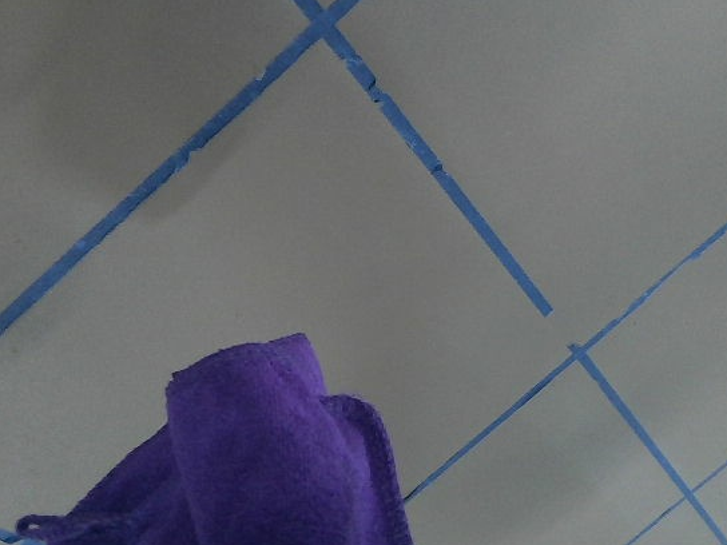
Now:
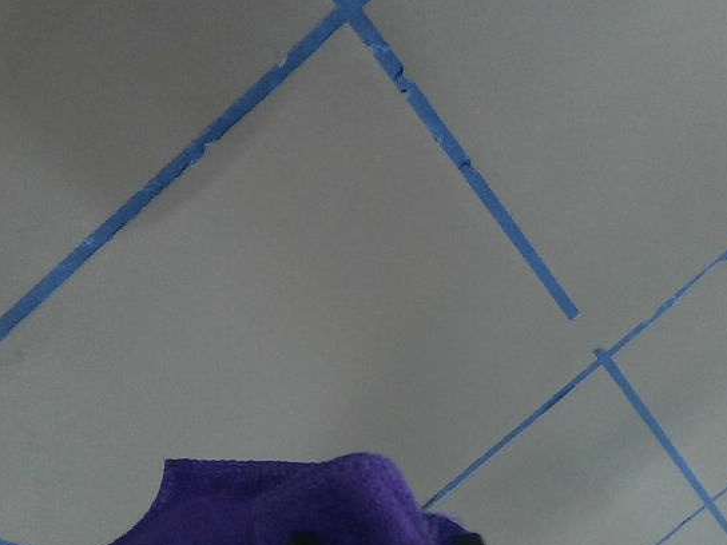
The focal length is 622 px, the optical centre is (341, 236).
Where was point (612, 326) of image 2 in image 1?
[586, 323]
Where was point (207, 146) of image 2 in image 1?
[191, 154]
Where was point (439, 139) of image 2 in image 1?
[411, 146]
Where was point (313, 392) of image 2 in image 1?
hidden
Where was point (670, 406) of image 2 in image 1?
[645, 400]
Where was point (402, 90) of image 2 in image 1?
[376, 100]
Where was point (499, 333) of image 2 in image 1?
[475, 329]
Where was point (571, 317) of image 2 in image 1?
[545, 314]
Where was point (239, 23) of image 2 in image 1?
[219, 39]
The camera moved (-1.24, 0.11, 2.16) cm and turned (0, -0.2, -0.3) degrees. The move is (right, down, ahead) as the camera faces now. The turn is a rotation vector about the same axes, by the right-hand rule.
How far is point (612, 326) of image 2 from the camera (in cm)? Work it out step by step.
Same point in image 1: (586, 323)
Lens distortion: small
Corrected for the turn = (586, 323) rotated by (0, 0.2, 0.3) degrees = (588, 324)
Parallax in x = 588 - 612 = -24 px
Pixels from centre = 588 - 341 = 247 px
Depth = (focal length × move right - pixels from centre × move ahead) / parallax = (622 × (-1.24) - 247 × 2.16) / (-24) = (-771.28 - 533.52) / (-24) = -1304.8 / (-24) = 54.4 cm
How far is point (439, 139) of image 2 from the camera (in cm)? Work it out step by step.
Same point in image 1: (411, 146)
Lens distortion: small
Corrected for the turn = (411, 146) rotated by (0, 0.2, 0.3) degrees = (414, 146)
Parallax in x = 414 - 439 = -25 px
Pixels from centre = 414 - 341 = 73 px
Depth = (focal length × move right - pixels from centre × move ahead) / parallax = (622 × (-1.24) - 73 × 2.16) / (-25) = (-771.28 - 157.68) / (-25) = -928.96 / (-25) = 37.2 cm
